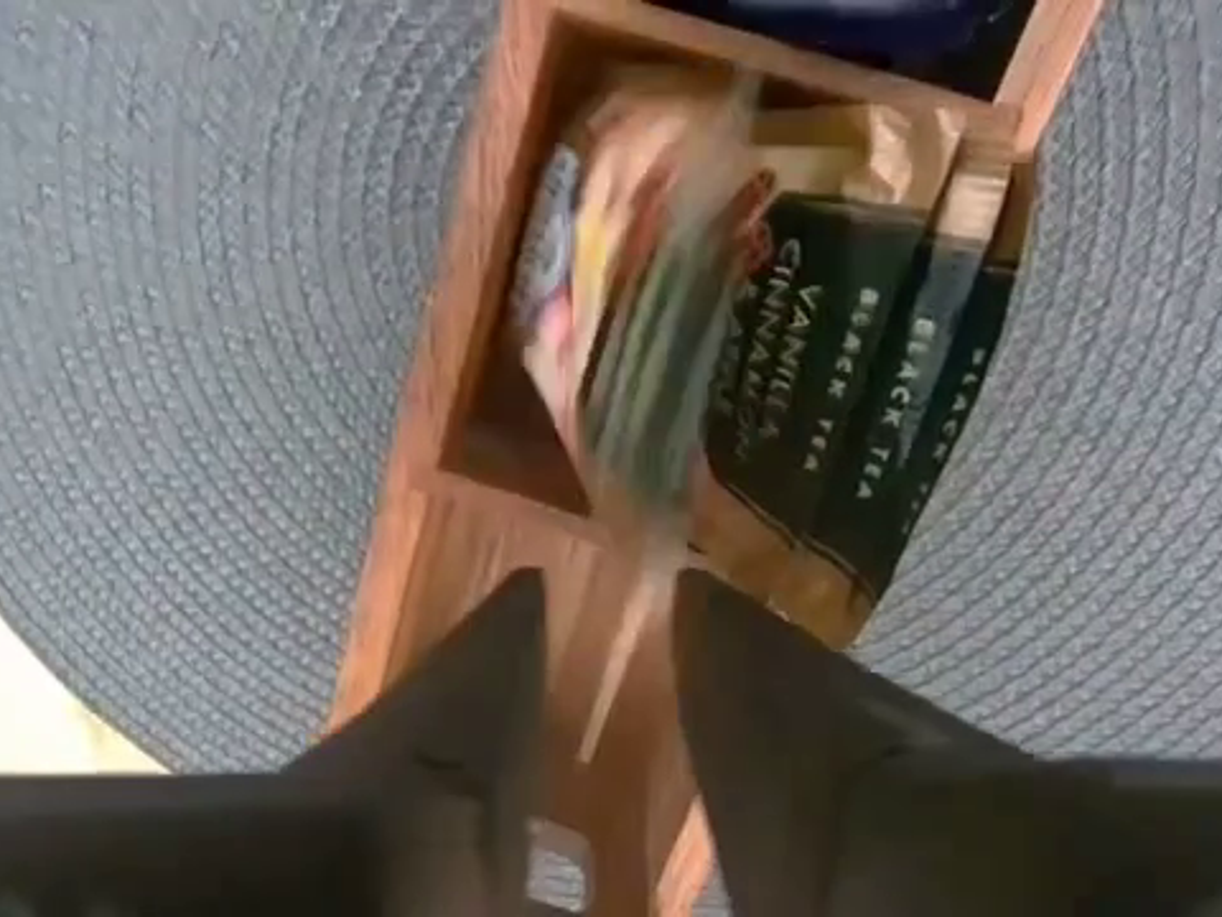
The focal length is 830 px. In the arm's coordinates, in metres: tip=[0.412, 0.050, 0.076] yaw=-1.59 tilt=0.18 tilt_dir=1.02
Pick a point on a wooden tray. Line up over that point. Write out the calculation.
Wooden tray: at (446, 526)
Going straight down, the gripper lands at: (628, 534)
Error right in the image ~ -0.036 m
Error up in the image ~ -0.008 m
Image right, in the arm's axes = (cos(yaw), sin(yaw)) = (cos(-1.59), sin(-1.59)) = (-0.019, -1.000)
Image up, in the arm's axes = (-sin(yaw), cos(yaw)) = (1.000, -0.019)
Move = error right * image right + error up * image up = -0.036 * (-0.019, -1.000) + (-0.008) * (1.000, -0.019) = (-0.007, 0.036) m
New position = tip + move = (0.412, 0.050) + (-0.007, 0.036) = (0.405, 0.086) m
Length of the move = sqrt((-0.007)**2 + 0.036**2) = 0.037 m
Lined up to begin with (within 0.02 m)? 0.037 >= 0.02, so no
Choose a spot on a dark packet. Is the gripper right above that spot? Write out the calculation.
Dark packet: at (943, 332)
Going straight down, the gripper lands at: (628, 534)
Error right in the image ~ 0.037 m
Error up in the image ~ 0.036 m
Image right, in the arm's axes = (cos(yaw), sin(yaw)) = (cos(-1.59), sin(-1.59)) = (-0.019, -1.000)
Image up, in the arm's axes = (-sin(yaw), cos(yaw)) = (1.000, -0.019)
Move = error right * image right + error up * image up = 0.037 * (-0.019, -1.000) + 0.036 * (1.000, -0.019) = (0.035, -0.038) m
New position = tip + move = (0.412, 0.050) + (0.035, -0.038) = (0.447, 0.012) m
Length of the move = sqrt(0.035**2 + (-0.038)**2) = 0.052 m
Lined up (within 0.02 m)? 0.052 >= 0.02, so no
